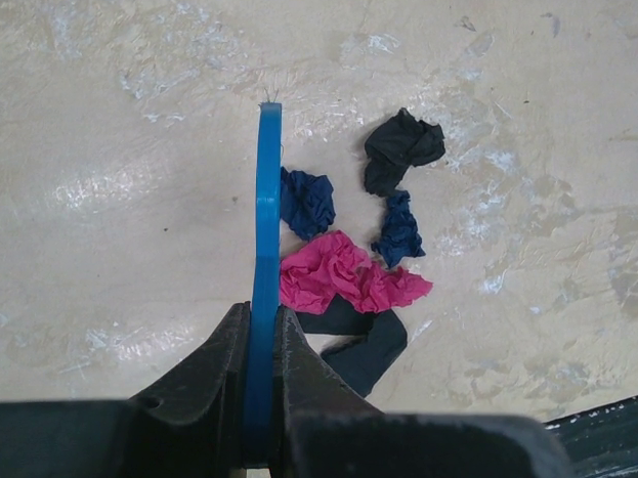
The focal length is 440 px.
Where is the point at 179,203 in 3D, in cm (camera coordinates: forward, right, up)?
(31.8, -10.3, 2.6)

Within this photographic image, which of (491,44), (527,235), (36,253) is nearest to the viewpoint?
(36,253)

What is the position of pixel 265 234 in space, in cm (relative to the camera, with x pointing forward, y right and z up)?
(15.4, -1.9, 0.1)

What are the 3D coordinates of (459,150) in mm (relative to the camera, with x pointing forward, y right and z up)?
(353, 109, 69)

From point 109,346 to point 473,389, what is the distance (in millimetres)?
304

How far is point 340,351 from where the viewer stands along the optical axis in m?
0.353

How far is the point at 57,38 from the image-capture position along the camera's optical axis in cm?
28.6

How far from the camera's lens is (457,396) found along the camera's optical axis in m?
0.386

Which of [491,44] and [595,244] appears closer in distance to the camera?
[491,44]

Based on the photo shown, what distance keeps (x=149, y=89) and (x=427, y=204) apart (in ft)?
0.740

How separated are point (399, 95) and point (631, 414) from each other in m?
0.359

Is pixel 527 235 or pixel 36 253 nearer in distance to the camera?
pixel 36 253

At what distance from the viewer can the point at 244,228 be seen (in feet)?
1.081

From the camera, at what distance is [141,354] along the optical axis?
0.329m

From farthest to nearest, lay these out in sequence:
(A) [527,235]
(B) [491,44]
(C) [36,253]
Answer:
(A) [527,235] > (B) [491,44] > (C) [36,253]

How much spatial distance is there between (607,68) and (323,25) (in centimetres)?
23.2

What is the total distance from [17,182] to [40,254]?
5.3cm

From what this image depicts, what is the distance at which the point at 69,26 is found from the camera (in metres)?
0.286

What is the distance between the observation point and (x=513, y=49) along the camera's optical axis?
0.348 meters

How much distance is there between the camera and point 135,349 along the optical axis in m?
0.328

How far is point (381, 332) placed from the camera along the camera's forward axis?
0.356m

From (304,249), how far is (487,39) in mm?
213

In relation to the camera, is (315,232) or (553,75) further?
(553,75)
